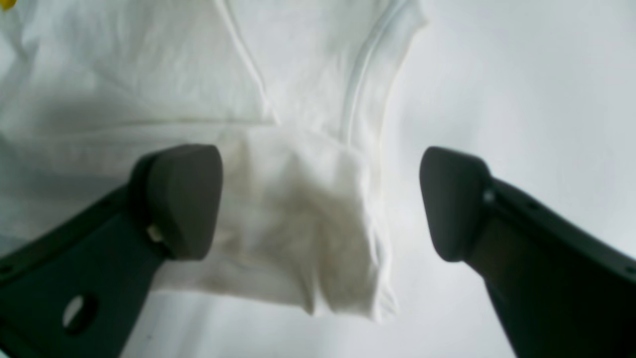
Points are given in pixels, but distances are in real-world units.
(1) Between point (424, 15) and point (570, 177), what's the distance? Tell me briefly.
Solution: That's roughly 17.6 cm.
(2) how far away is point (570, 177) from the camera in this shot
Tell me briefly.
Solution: It's roughly 22.0 cm from the lens.
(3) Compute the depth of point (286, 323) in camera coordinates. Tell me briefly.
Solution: I'd estimate 20.0 cm.
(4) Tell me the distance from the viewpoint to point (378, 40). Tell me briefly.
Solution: 19.7 cm from the camera.
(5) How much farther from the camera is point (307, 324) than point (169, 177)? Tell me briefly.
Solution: Approximately 13.3 cm.
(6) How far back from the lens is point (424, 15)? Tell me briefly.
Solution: Looks like 20.6 cm.
